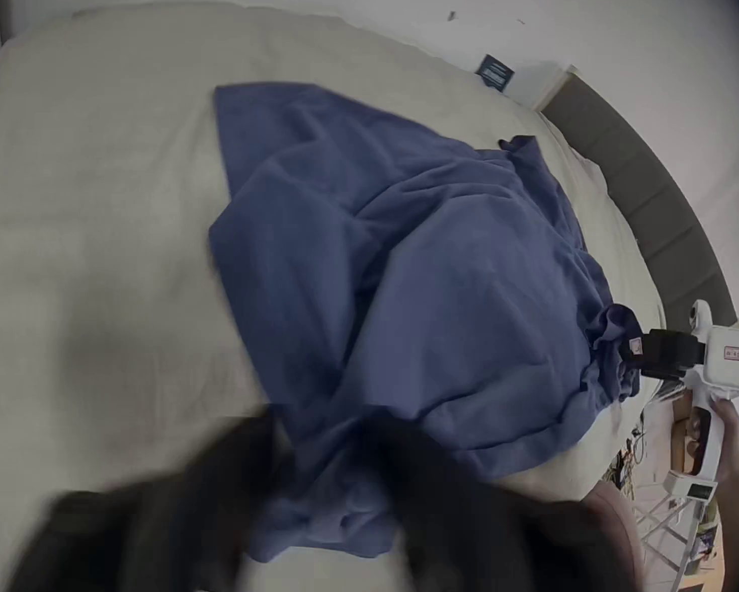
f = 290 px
Calculate the distance from the spot at pixel (422, 236) to the spot at pixel (243, 292).
[A] 0.12 meters
[B] 0.07 meters
Answer: A
From the viewpoint of this shot, is the spot at pixel (576, 284) under 0.1 meters away?
[A] Yes
[B] No
Answer: B
Could you tell me how far apart the spot at pixel (92, 178) and the spot at pixel (87, 345) really are?
[A] 0.12 meters
[B] 0.22 meters
Answer: A
Let me know the depth of the spot at pixel (401, 387).
[A] 0.14 meters
[B] 0.07 meters
Answer: A
